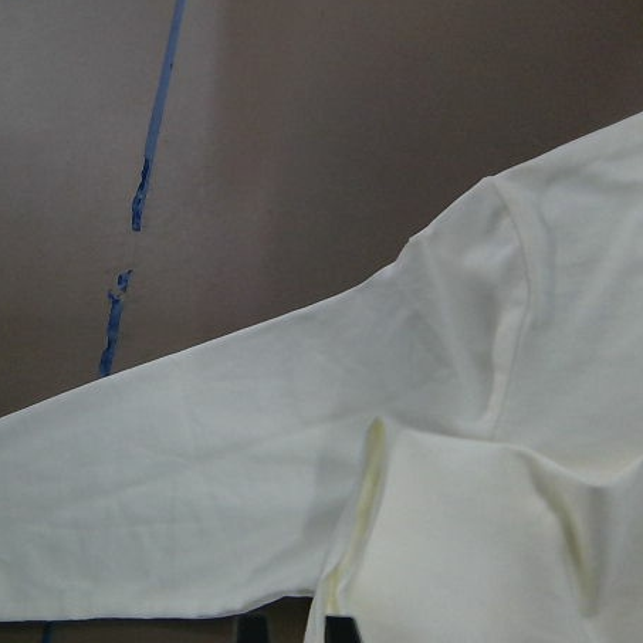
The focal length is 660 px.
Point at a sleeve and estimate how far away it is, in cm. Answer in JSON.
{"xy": [175, 487], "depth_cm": 36.8}
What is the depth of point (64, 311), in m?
0.456
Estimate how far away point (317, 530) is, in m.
0.318
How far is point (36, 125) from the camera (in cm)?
53.6
